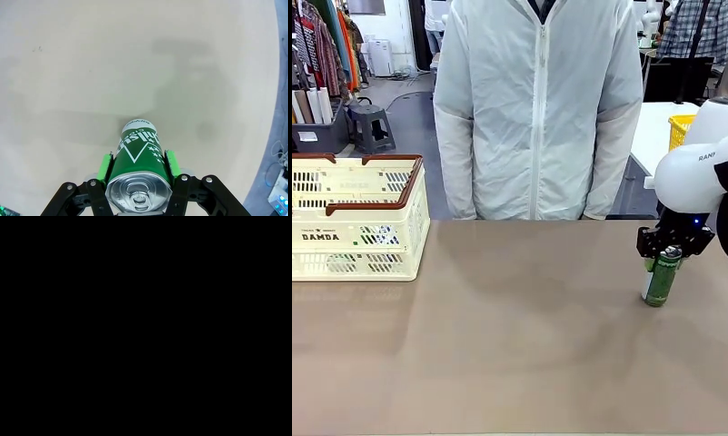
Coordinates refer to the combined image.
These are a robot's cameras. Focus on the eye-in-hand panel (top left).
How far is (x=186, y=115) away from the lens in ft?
0.778

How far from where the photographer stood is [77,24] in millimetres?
197

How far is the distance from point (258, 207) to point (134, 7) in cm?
252.1

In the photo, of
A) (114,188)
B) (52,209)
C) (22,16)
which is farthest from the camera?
(22,16)

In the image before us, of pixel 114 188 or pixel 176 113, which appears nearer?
pixel 114 188

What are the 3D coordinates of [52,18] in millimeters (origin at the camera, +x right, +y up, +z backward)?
(-141, 142, -191)

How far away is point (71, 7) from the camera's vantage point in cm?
18.9

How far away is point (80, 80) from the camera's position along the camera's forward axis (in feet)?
0.718

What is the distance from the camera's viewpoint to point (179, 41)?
209mm

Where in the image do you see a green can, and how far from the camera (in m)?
(137,150), 0.124 m

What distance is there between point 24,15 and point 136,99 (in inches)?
9.67

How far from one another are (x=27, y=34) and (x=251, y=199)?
7.612 feet

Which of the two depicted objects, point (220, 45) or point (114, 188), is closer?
point (114, 188)

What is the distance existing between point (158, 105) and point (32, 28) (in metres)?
0.241

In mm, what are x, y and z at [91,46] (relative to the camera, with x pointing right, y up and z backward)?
(-73, 92, -207)

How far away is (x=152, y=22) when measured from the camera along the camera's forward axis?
0.661 ft

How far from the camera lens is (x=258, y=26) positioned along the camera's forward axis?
0.661 feet

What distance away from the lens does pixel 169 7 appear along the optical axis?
0.642 ft
